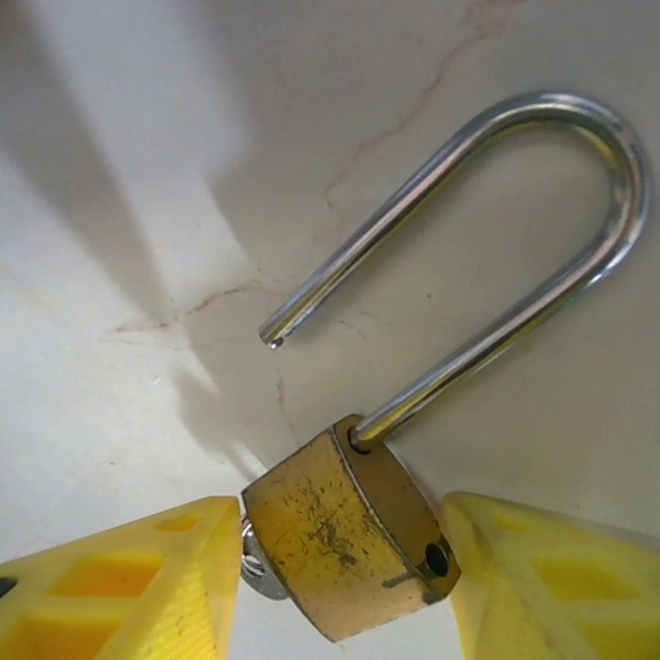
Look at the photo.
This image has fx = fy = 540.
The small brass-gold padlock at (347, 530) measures 2.7 cm across.
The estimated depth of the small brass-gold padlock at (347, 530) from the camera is 8.1 cm.
